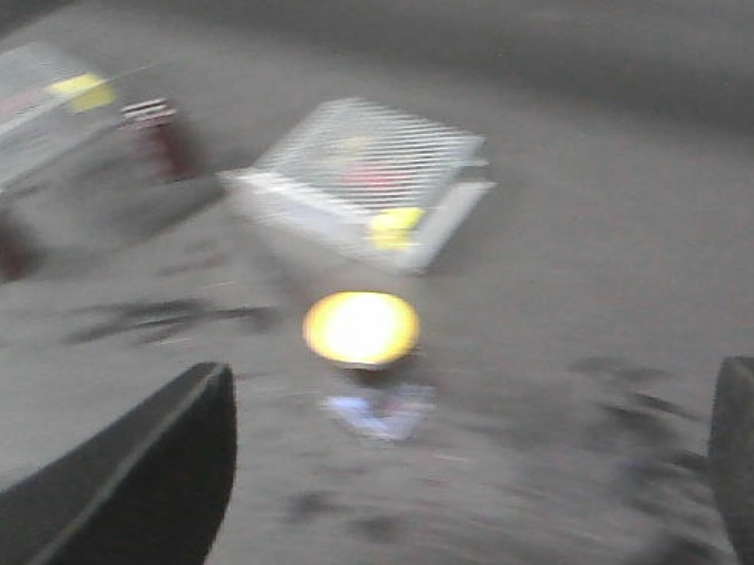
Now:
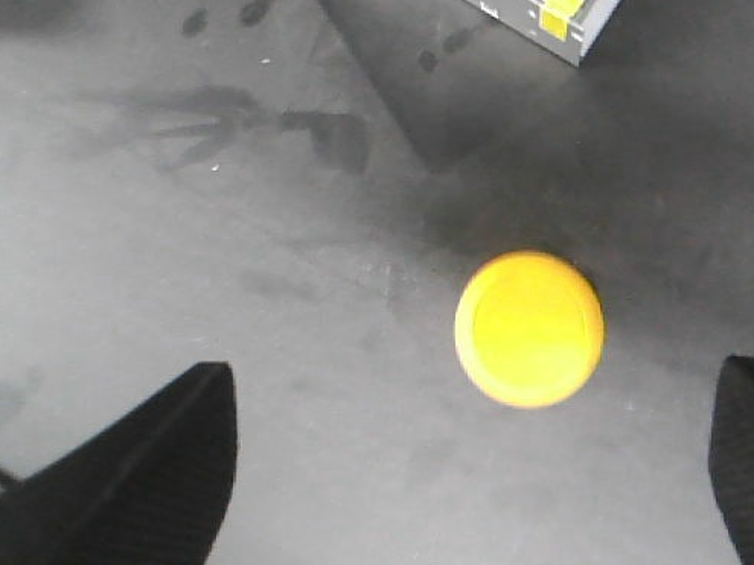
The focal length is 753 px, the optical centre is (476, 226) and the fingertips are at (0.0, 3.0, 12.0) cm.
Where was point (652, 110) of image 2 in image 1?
[465, 294]
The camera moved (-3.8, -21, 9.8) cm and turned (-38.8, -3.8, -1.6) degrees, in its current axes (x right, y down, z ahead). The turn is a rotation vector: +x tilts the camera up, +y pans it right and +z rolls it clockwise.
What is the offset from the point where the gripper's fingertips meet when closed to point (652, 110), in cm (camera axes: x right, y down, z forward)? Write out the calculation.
In image 1: (465, 294)
Lens distortion: small
Without the rotation = (465, 294) rotated by (38.8, 3.8, 1.6) degrees = (526, -275)
Shift in y = -275 - 110 = -385 px
Pixels from centre = -275 - 226 = -501 px
Depth = (focal length * move down - pixels from centre * move ahead) / shift = (753 * (-21) - (-501) * 9.8) / (-385) = (-15813 - (-4909.8)) / (-385) = -10903.2 / (-385) = 28.3 cm
Right of the camera = (x - centre x) * depth / focal length = (652 - 476) * 28.3 / 753 = 6.6 cm
Down from the camera = (y - centre y) * depth / focal length = (110 - 226) * 28.3 / 753 = -4.4 cm
Offset = (right, down, depth) - fingertips = (6.6, -4.4, 28.3) - (0.0, 3.0, 12.0) = (6.6, -7.4, 16.3) cm
If I closed now, would that point be between the fingertips? no
